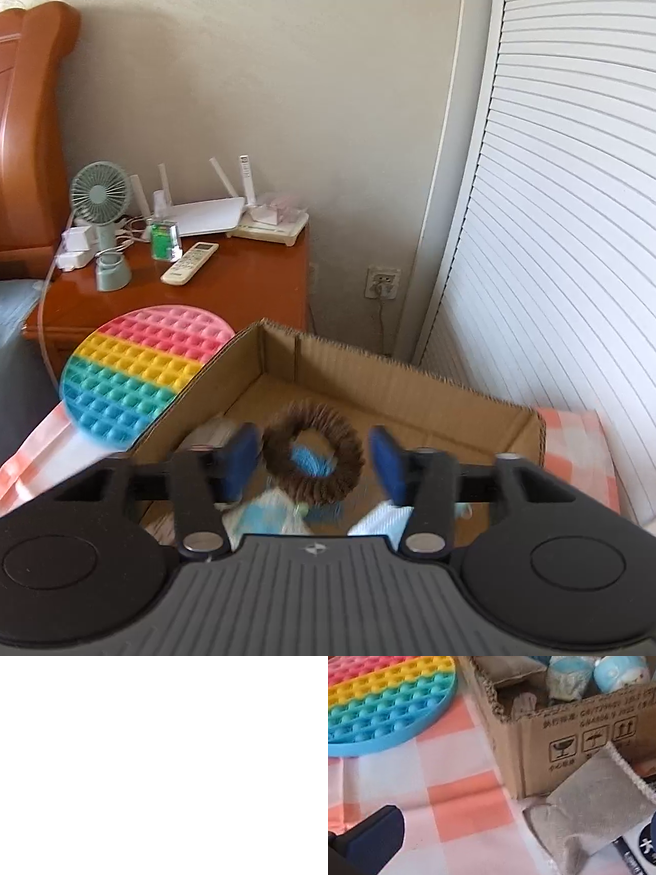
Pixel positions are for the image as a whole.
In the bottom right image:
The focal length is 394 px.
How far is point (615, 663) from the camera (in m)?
0.324
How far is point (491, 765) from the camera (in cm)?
32.1
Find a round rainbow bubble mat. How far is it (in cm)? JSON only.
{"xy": [371, 696], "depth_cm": 38.3}
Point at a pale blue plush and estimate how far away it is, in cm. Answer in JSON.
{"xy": [620, 674], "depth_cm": 32.2}
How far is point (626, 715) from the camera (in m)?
0.271
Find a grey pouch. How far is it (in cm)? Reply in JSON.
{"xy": [506, 669], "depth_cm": 34.3}
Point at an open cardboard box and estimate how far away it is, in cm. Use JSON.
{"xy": [638, 722], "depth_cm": 28.0}
